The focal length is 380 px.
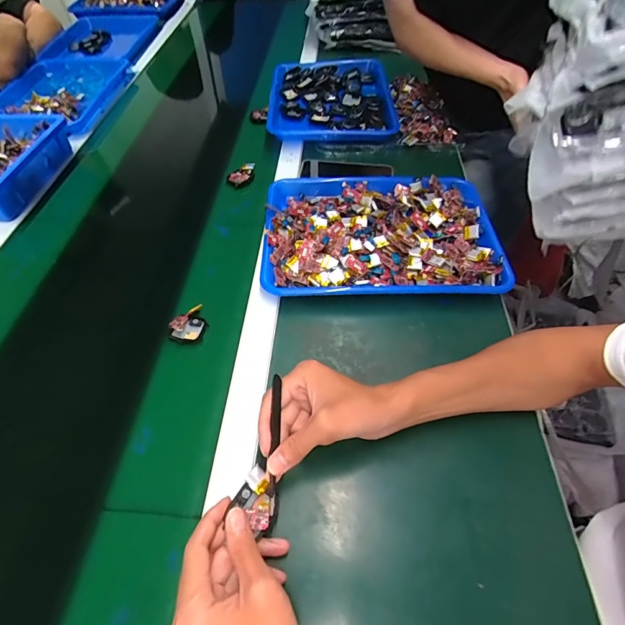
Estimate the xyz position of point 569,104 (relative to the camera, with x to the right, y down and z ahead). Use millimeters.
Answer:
(287, -232, 430)

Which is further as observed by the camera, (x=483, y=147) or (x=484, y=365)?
(x=483, y=147)

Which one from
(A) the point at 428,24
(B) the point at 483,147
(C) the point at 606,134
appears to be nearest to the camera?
(C) the point at 606,134

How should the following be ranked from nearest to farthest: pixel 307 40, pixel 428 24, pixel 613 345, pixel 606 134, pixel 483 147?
pixel 613 345 < pixel 606 134 < pixel 428 24 < pixel 483 147 < pixel 307 40

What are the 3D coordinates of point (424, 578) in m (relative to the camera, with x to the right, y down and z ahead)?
(0.095, 0.226, 0.326)

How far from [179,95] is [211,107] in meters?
0.13

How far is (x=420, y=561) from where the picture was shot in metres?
0.33

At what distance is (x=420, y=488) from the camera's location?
363 millimetres

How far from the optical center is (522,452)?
38.3 centimetres

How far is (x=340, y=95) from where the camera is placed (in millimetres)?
842

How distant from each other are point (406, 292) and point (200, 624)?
1.245 ft

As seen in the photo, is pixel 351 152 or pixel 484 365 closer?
pixel 484 365

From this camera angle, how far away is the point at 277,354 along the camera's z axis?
46.2 centimetres

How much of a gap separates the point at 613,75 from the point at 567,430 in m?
0.56

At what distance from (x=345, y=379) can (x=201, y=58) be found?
1.55 m

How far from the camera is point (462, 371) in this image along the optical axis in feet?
1.23

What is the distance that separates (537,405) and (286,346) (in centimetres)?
27.9

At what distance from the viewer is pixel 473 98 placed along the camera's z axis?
2.381 ft

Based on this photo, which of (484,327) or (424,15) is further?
(424,15)

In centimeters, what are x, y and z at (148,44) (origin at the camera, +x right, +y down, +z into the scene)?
(-50.6, -82.6, 118.4)

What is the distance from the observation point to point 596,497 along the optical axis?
65.4 centimetres

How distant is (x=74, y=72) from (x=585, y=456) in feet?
4.62

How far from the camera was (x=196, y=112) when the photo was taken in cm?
161.2
